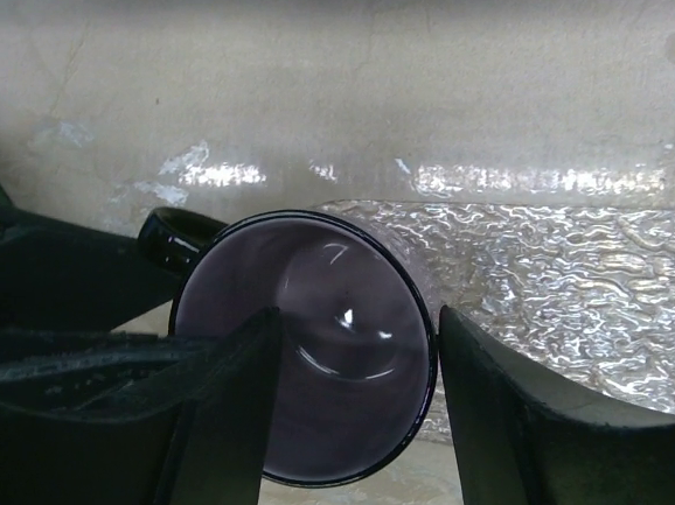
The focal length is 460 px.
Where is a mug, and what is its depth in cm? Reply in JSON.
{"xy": [357, 378], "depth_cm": 16.9}
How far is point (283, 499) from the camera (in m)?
0.25
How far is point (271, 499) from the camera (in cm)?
25.2
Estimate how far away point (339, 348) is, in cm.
17.3
